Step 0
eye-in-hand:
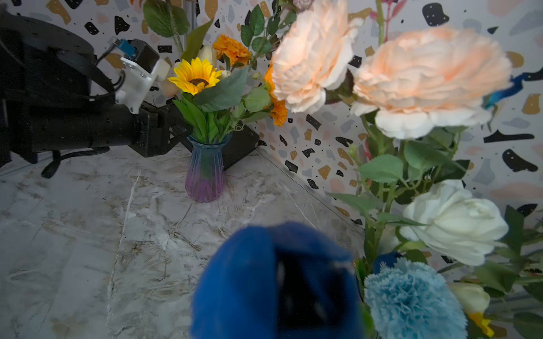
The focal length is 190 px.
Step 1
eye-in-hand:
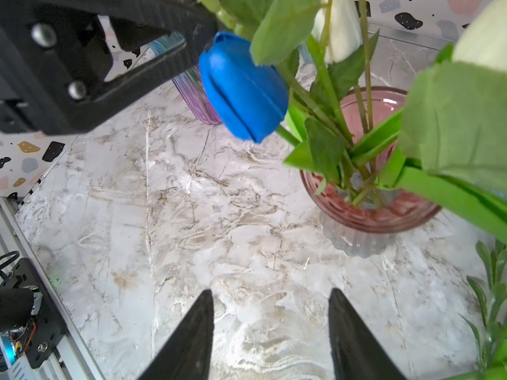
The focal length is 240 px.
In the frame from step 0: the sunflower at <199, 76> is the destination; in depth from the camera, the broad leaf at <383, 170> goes farther
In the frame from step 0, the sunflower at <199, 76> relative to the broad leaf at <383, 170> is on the left.
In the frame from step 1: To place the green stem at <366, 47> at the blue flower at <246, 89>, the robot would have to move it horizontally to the left in the image.
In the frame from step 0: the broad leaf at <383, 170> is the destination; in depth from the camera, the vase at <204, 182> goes closer
